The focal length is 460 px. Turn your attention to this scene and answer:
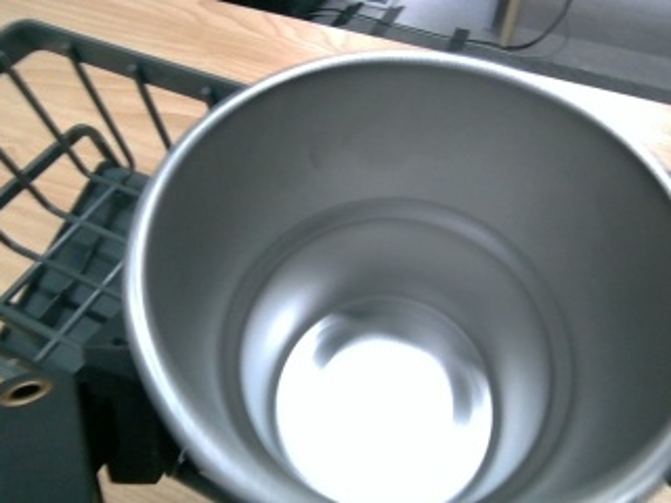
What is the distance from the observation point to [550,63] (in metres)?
1.35

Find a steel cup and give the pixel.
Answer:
(420, 315)

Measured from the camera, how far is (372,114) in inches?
3.01

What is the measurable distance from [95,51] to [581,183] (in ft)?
0.48

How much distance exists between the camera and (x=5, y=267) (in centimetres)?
22.7

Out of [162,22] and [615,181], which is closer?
[615,181]

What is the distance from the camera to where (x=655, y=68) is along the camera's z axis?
1.31 m

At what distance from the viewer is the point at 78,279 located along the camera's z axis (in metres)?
0.17

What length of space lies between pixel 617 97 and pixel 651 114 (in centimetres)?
2.2

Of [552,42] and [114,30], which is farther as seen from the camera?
[552,42]

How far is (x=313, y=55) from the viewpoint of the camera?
1.025ft

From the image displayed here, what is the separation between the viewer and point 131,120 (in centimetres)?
28.6

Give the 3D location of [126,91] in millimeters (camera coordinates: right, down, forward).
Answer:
(-135, -104, 302)

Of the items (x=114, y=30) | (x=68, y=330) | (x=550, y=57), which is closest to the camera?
(x=68, y=330)

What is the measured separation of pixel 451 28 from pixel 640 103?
1.34 meters

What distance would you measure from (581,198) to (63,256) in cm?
18.3

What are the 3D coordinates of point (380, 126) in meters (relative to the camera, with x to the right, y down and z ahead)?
(0.008, -0.022, 0.078)

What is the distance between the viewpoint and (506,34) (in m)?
1.37
